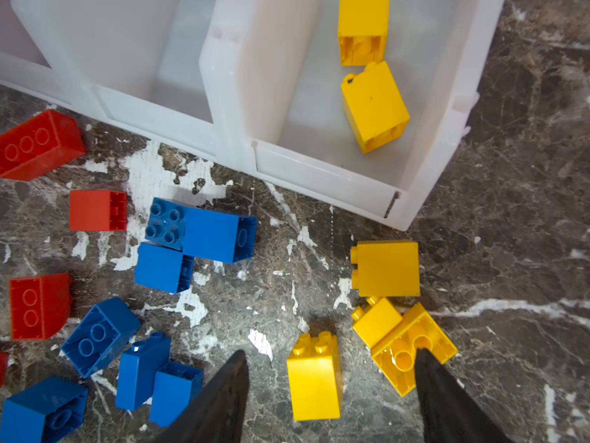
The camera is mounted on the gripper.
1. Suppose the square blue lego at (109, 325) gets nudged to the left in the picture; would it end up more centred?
no
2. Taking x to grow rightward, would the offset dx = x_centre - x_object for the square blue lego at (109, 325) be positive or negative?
positive
